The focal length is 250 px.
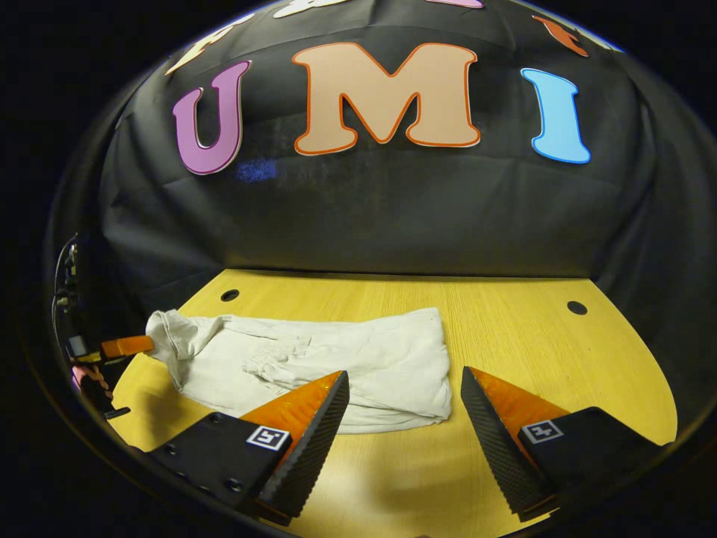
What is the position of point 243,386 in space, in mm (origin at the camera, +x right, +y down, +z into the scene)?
(-197, 208, 311)

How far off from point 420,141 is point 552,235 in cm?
38.9

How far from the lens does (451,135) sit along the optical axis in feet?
1.190

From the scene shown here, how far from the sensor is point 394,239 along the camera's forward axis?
52.1 centimetres

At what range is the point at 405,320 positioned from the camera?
37.8cm

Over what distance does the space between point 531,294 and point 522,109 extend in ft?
1.595

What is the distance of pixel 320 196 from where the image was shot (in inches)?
19.12

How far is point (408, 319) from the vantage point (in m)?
0.378

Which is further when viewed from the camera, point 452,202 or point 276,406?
point 452,202

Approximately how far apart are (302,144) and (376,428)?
55.3 cm

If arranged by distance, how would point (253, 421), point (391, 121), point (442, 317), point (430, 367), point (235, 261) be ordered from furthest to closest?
point (235, 261) → point (442, 317) → point (391, 121) → point (430, 367) → point (253, 421)

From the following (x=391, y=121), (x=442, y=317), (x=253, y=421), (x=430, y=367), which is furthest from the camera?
(x=442, y=317)

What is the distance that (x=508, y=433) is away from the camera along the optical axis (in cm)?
6.0

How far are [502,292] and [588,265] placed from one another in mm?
314

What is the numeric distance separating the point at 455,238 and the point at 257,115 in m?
0.538

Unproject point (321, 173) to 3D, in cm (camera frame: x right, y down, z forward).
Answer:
(-8.2, -21.9, 45.1)

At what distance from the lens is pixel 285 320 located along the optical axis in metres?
0.468

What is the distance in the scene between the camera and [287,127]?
0.390 metres

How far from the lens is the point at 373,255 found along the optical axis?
0.557 metres

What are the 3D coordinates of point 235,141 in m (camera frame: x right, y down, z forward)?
(-0.283, -0.309, 0.401)

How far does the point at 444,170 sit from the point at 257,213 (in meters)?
0.432

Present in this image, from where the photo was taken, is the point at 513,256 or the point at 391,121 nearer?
the point at 391,121

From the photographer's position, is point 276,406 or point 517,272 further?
point 517,272
